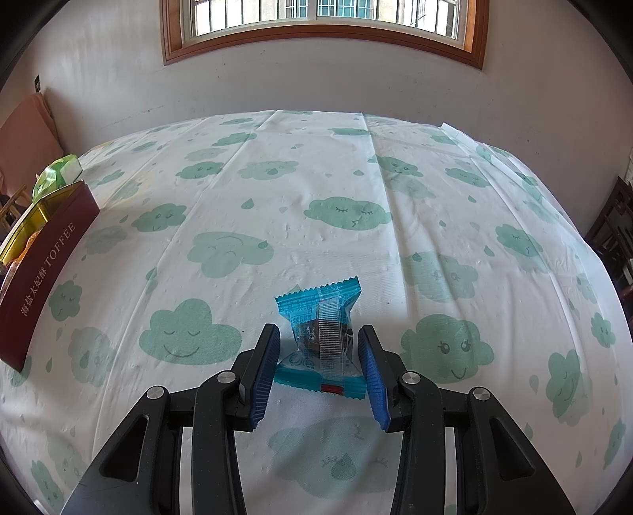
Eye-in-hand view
depth of pixel [414, 374]
Answer: 76 mm.
In terms of distance to the camera, which is greater: pixel [175, 353] or pixel [404, 171]?
Answer: Pixel [404, 171].
Compared with pixel [125, 159], is pixel [125, 197] farther from the camera? Return a boolean.
Answer: False
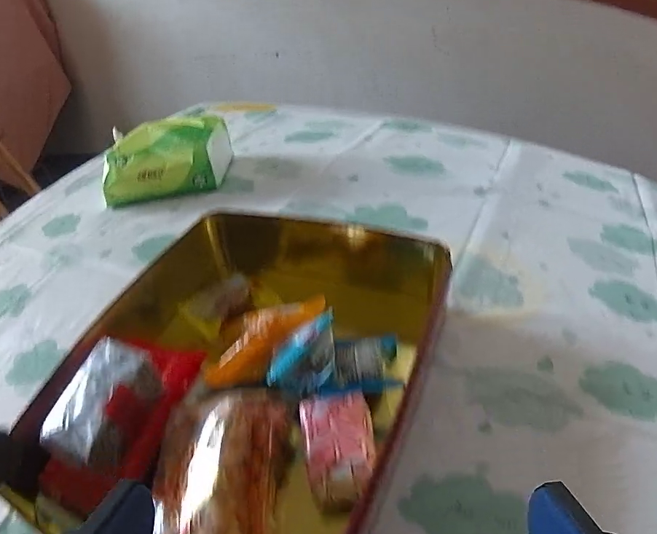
depth of pixel [484, 377]
Answer: 241 mm.
In terms of distance to the camera, which is greater: pixel [313, 291] or pixel [95, 210]?
Answer: Pixel [95, 210].
Compared with pixel [649, 284], is pixel [339, 48] farther from the camera? Return a boolean.
Answer: True
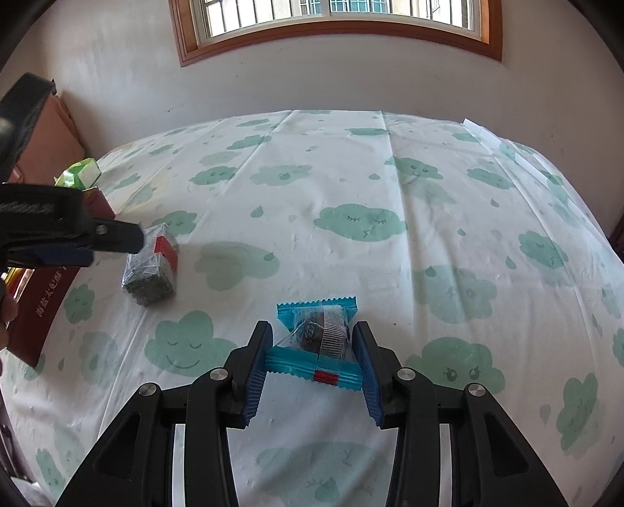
depth of pixel [147, 176]
Answer: 317 mm.
In terms of distance to the camera, which is greater: pixel [115, 191] or pixel [416, 93]?
Answer: Pixel [416, 93].
Compared with pixel [311, 195], is pixel [410, 227] farther from the camera? Return a boolean.
Answer: False
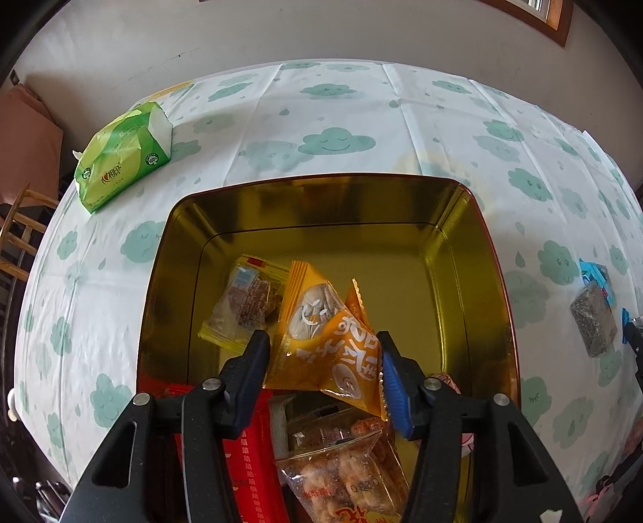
depth of pixel [232, 351]
Answer: 121 mm.
In terms of distance to the camera, which is greater: pixel [212, 170] or pixel [228, 265]?
Answer: Pixel [212, 170].
Compared with pixel [145, 447], is pixel [485, 323] farther from the camera? Return a boolean.
Answer: True
